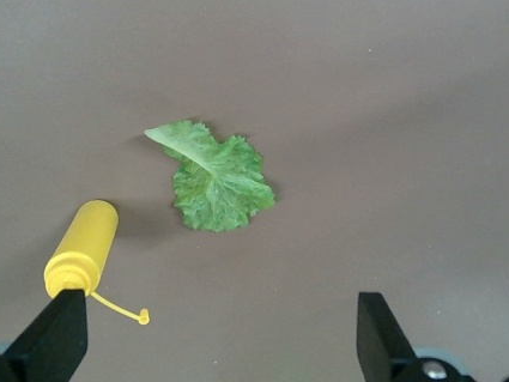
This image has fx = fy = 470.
To swap the places of the green lettuce leaf and the yellow squeeze bottle at pixel (77, 264), which way in the image must the yellow squeeze bottle at pixel (77, 264) move, left or right?
A. right
B. left
A. right
Is it wrong to say that the green lettuce leaf sits left of the yellow squeeze bottle at pixel (77, 264) from the camera's point of view?
A. yes
B. no
A. yes
After a quarter turn clockwise of the image, which of the yellow squeeze bottle at pixel (77, 264) or the green lettuce leaf lies closer to the right edge?
A. the yellow squeeze bottle
B. the green lettuce leaf
B. the green lettuce leaf
